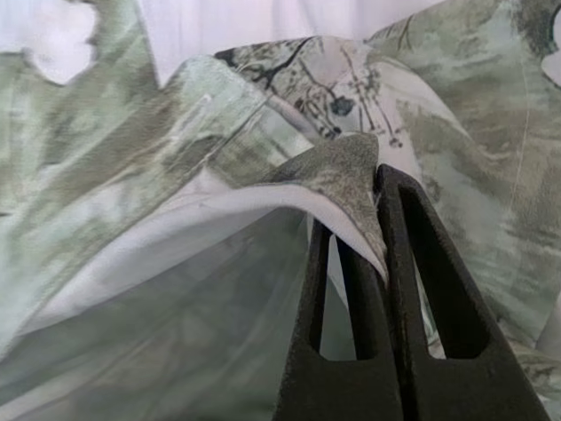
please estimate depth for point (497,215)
210 mm
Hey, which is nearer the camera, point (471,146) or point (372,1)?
point (471,146)
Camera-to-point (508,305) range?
209 mm
